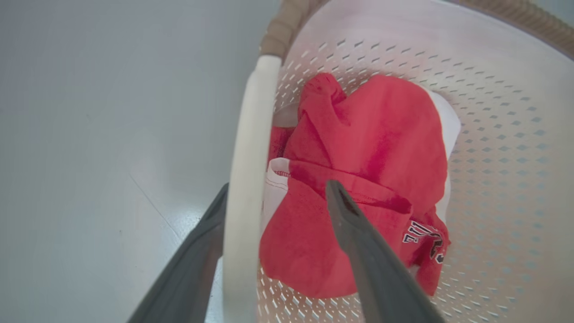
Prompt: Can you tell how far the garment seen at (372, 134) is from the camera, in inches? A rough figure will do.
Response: 7

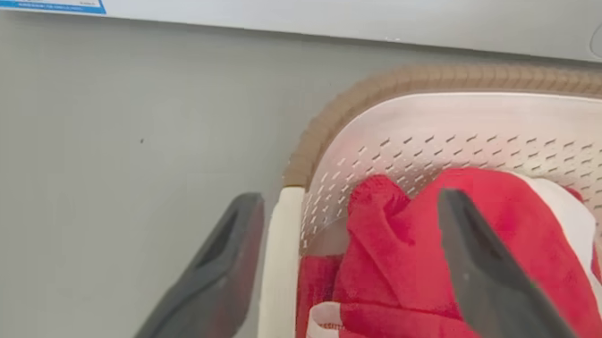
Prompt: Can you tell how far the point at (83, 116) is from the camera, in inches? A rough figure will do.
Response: 12

